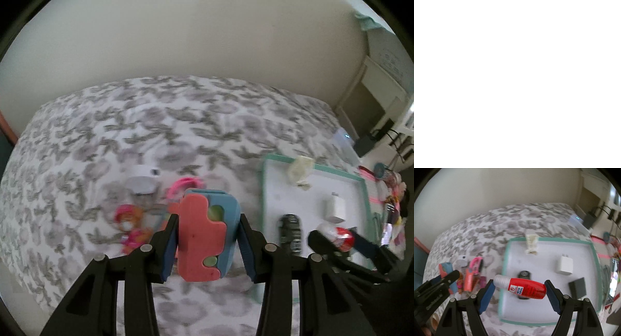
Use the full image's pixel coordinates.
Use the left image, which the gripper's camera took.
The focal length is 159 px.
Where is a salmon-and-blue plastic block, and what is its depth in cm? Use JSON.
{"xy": [204, 232], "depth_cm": 9.6}
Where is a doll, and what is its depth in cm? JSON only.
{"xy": [128, 221], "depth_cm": 19.2}
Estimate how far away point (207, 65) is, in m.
0.401
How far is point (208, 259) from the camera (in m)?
0.096
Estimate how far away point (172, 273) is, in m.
0.192
